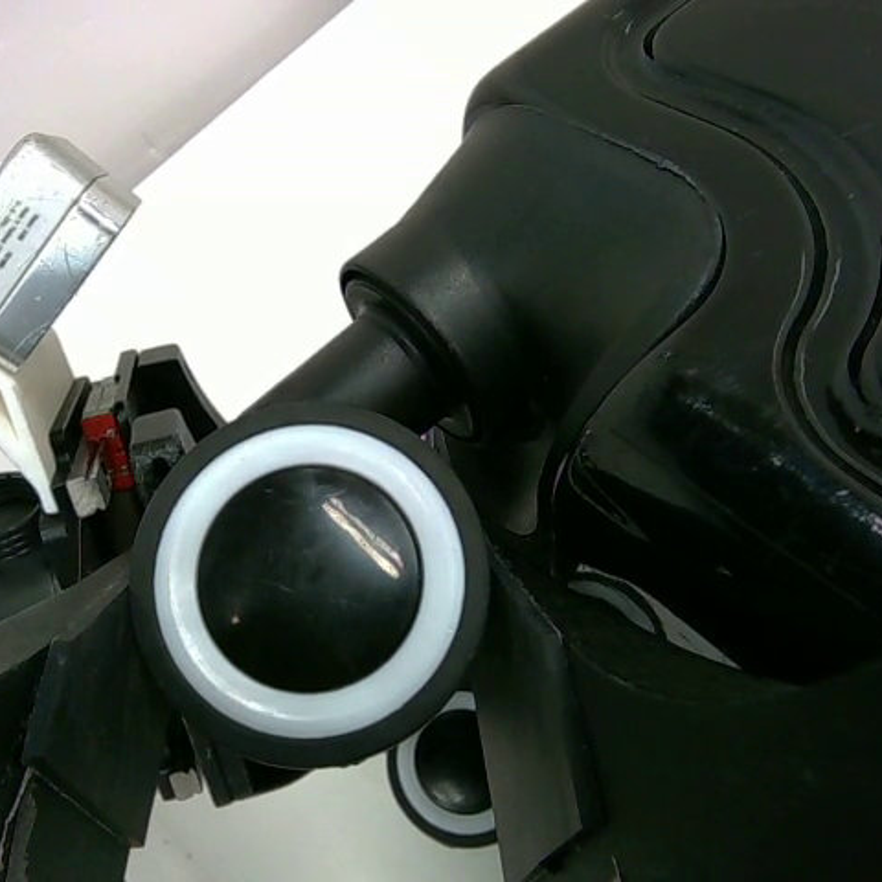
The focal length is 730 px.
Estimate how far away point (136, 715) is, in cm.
10.7
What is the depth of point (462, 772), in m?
0.284
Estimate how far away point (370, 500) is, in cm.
10.6
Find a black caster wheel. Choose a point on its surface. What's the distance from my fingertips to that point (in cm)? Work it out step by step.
Where the fingertips would meet: pixel (313, 541), depth ~ 14.9 cm
Black caster wheel: pixel (307, 555), depth ~ 10.6 cm
Forward = object depth - fingertip depth = 10.6 - 14.9 = -4.3 cm
Right of the fingertips ~ 0.1 cm
Down from the fingertips ~ -0.4 cm
Distance = sqrt(forward**2 + right**2 + down**2) = sqrt((-4.3)**2 + 0.1**2 + (-0.4)**2) = 4.3 cm
